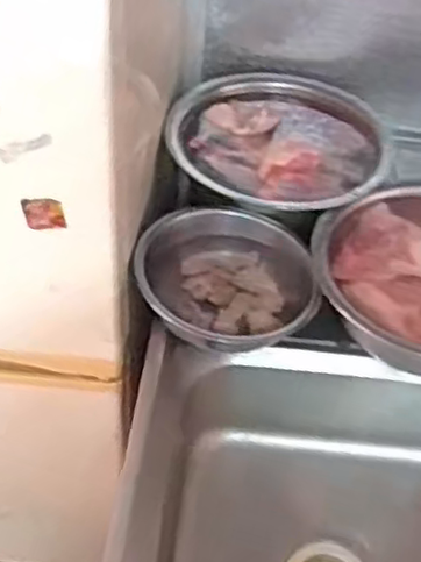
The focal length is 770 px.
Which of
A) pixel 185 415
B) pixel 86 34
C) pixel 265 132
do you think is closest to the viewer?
pixel 86 34

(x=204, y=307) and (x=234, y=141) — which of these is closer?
(x=204, y=307)

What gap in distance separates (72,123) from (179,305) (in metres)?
0.312

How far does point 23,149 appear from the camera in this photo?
80.6cm

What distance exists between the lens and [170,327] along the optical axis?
39.16 inches

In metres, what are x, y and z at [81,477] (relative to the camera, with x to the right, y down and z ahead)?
(-0.219, 0.335, 1.303)

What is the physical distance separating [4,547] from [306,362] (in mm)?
728

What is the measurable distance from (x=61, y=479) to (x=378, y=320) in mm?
633

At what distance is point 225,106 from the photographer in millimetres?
1299

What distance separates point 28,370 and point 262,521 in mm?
386

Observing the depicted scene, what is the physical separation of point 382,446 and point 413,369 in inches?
7.09

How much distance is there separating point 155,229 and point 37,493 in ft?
1.853

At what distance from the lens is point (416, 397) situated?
42.11 inches

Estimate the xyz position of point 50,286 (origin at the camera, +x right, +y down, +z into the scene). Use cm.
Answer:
(-19.3, 0.8, 93.7)

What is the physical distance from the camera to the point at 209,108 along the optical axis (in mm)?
1289

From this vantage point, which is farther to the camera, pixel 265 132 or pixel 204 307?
pixel 265 132

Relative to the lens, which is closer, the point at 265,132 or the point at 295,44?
the point at 265,132

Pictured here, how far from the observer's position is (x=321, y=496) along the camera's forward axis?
3.546ft

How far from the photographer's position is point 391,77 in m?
1.376

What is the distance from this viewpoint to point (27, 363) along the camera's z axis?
106.5 cm

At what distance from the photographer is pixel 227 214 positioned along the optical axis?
1.048 metres

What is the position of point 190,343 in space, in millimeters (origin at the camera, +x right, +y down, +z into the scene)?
(-27, 83, 1015)

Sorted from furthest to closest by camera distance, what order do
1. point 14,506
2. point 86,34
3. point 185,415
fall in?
point 14,506 → point 185,415 → point 86,34
